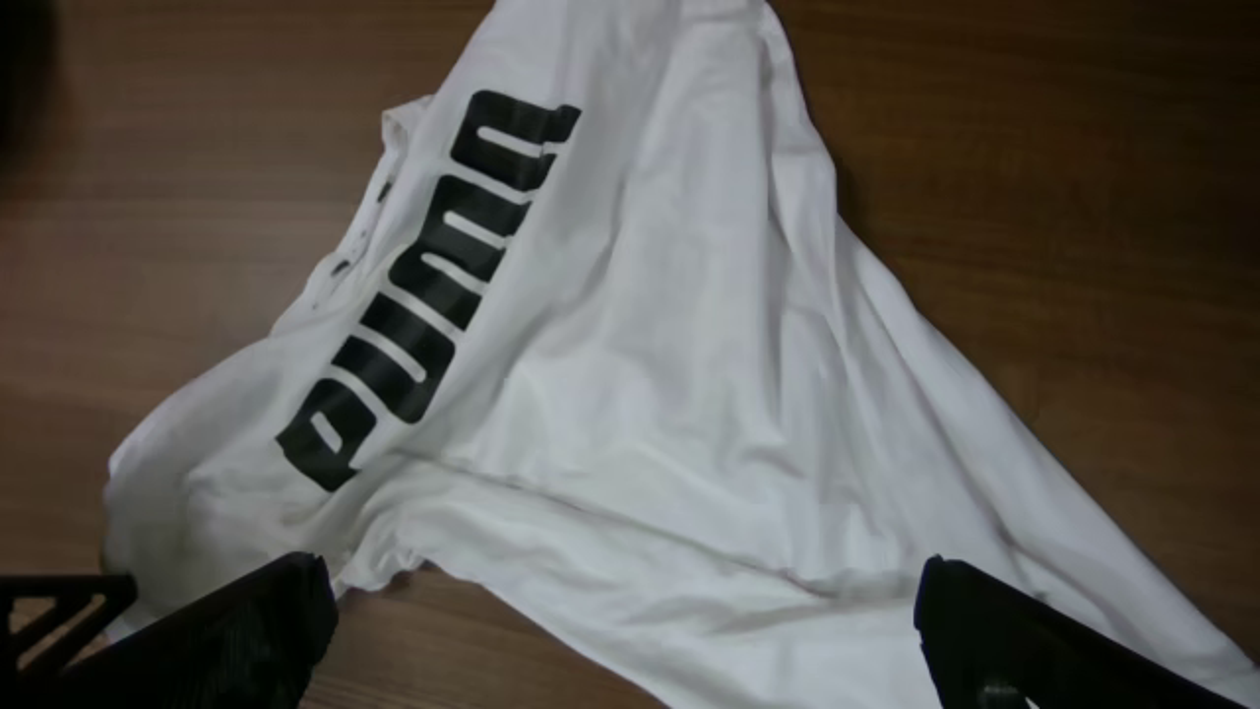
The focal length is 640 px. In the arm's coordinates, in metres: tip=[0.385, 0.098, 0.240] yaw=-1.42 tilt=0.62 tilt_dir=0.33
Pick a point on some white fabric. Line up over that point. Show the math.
White fabric: at (701, 451)
Going straight down, the gripper lands at: (686, 503)
Error right in the picture ≈ 0.008 m
Error up in the picture ≈ 0.028 m
Picture right, in the arm's axes = (cos(yaw), sin(yaw)) = (cos(-1.42), sin(-1.42)) = (0.150, -0.989)
Picture up, in the arm's axes = (-sin(yaw), cos(yaw)) = (0.989, 0.150)
Move = error right · picture right + error up · picture up = 0.008 · (0.150, -0.989) + 0.028 · (0.989, 0.150) = (0.029, -0.004) m
Goal = tip + move = (0.385, 0.098) + (0.029, -0.004) = (0.414, 0.094) m
Distance to move = √(0.029² + (-0.004)²) = 0.029 m
Already lined up (within 0.02 m)? 0.029 ≥ 0.02, so no
